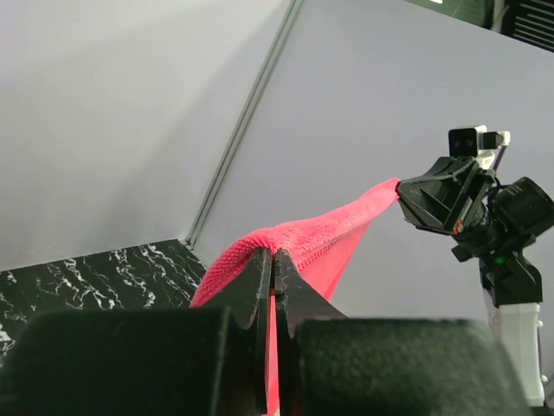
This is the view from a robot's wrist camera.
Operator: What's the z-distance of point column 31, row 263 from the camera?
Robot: About 814 millimetres
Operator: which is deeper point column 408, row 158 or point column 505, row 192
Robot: Point column 408, row 158
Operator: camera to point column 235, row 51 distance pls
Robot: About 911 millimetres
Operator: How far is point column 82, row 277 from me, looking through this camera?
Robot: About 856 millimetres
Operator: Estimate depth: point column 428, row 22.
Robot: About 807 millimetres
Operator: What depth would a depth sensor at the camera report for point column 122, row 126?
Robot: About 788 millimetres
